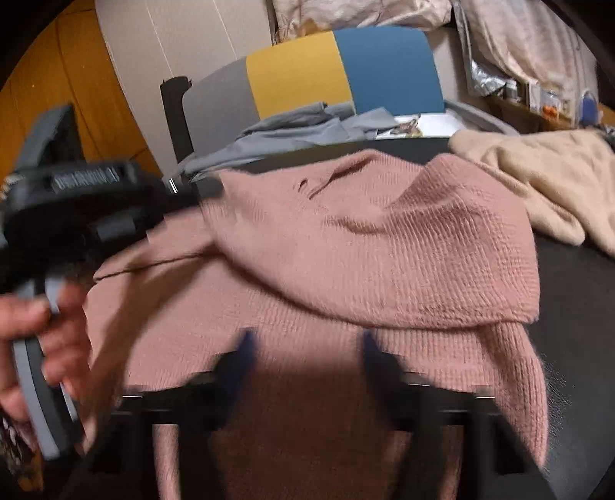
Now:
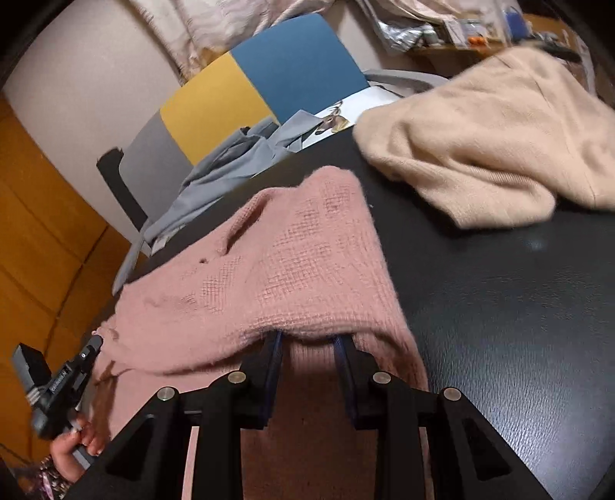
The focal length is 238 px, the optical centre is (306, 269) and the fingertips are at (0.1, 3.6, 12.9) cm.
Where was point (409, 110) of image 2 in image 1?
[502, 142]
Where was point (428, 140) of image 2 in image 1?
[516, 165]
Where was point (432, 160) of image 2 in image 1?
[516, 179]
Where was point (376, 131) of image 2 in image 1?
[474, 146]
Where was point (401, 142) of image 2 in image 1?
[493, 159]
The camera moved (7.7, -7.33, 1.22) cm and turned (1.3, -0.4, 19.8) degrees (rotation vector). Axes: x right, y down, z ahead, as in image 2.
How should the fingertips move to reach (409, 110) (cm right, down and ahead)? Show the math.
Match in image 1: (502, 142)
Lens distortion: too large to triangulate
Depth ≈ 17.8 cm
Right of the camera ≈ 10.2 cm
Down from the camera ≈ -15.7 cm
From the fingertips = (right, down, depth) - fingertips = (10.2, -15.7, 17.8) - (0.1, 3.6, 12.9) = (10.1, -19.3, 4.9) cm
Between the fingers? no
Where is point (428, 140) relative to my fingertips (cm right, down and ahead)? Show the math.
Match in image 1: (516, 165)
Lens distortion: too large to triangulate
Depth ≈ 14.1 cm
Right of the camera ≈ 9.1 cm
Down from the camera ≈ -9.7 cm
From the fingertips = (right, down, depth) - fingertips = (9.1, -9.7, 14.1) - (0.1, 3.6, 12.9) = (9.0, -13.3, 1.2) cm
Between the fingers? no
